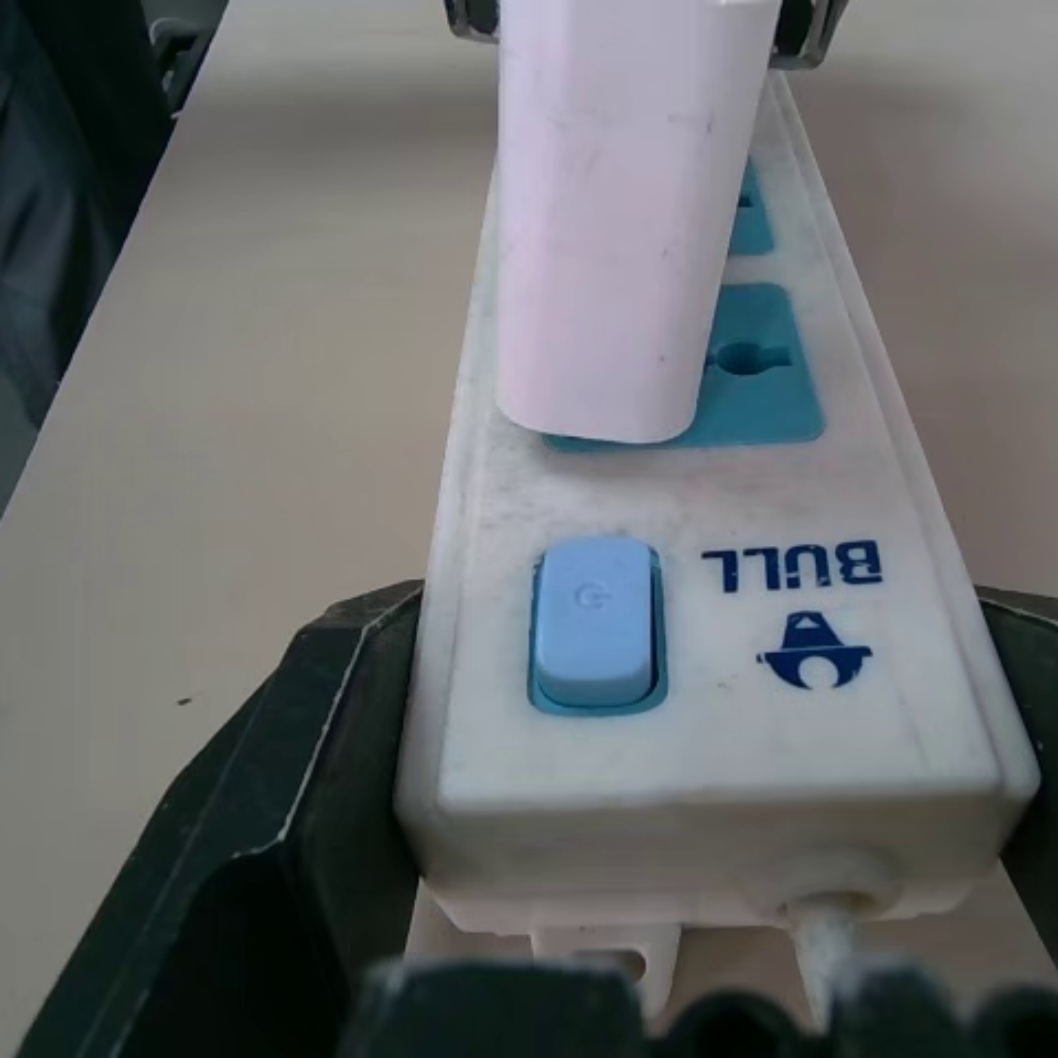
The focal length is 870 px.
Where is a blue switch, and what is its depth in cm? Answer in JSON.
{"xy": [591, 622], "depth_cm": 7.9}
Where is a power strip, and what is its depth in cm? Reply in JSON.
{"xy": [699, 664], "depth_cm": 7.9}
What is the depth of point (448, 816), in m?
0.072
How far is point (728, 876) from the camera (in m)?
0.078
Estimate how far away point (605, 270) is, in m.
0.083
